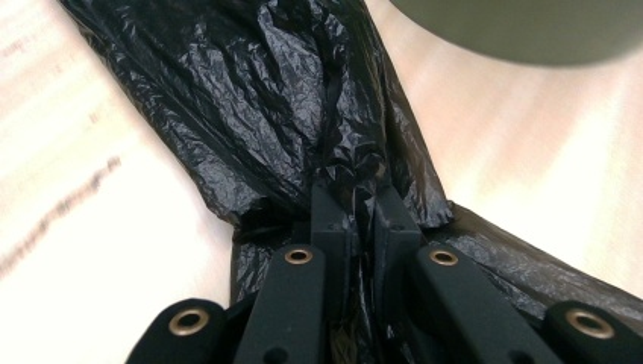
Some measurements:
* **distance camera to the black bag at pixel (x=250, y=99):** 11.5 cm
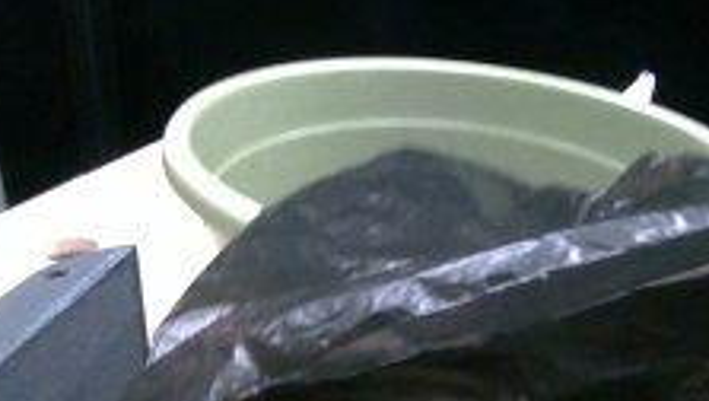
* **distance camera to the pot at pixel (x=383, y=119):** 35.0 cm
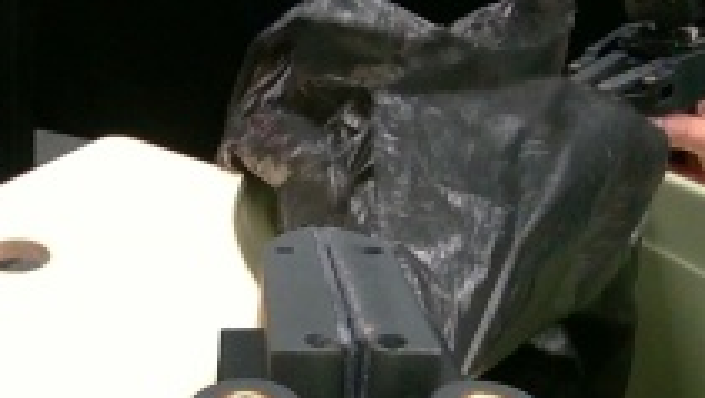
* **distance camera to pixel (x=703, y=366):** 30.9 cm
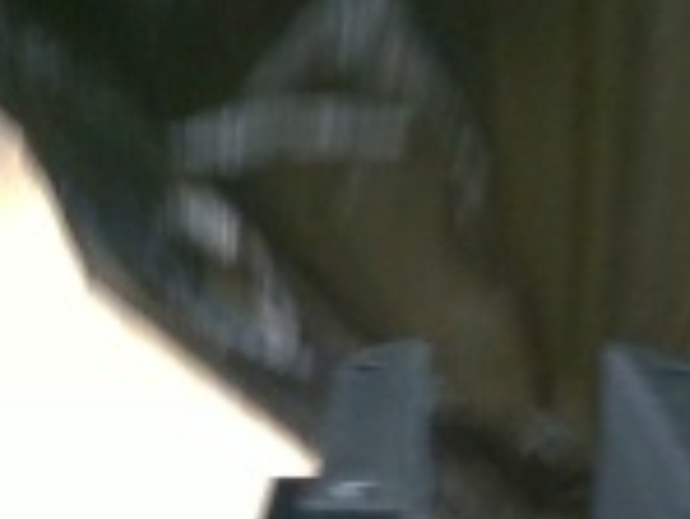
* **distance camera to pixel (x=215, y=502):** 24.2 cm
